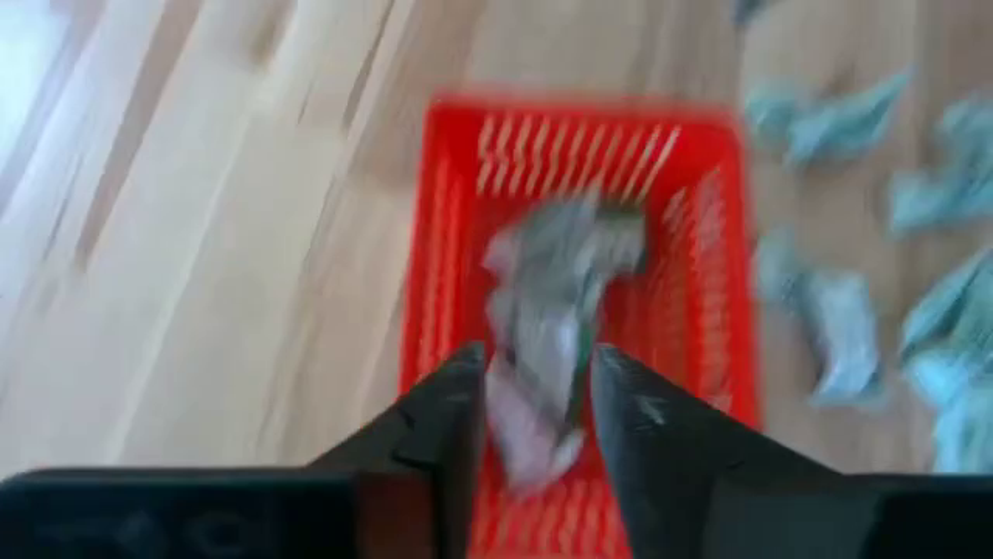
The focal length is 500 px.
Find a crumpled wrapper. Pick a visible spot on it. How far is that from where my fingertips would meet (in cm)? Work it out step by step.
Where the fingertips would meet: at (546, 372), depth ≈ 11.0 cm
Crumpled wrapper: at (542, 336), depth ≈ 20.4 cm
Forward = object depth − fingertip depth = 20.4 − 11.0 = 9.4 cm
Right of the fingertips ≈ 0.7 cm
Down from the fingertips ≈ 0.2 cm
Total distance = √(forward² + right² + down²) = √(9.4² + 0.7² + 0.2²) = 9.4 cm
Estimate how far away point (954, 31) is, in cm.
25.8
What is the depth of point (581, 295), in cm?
21.2
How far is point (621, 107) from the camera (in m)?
0.18
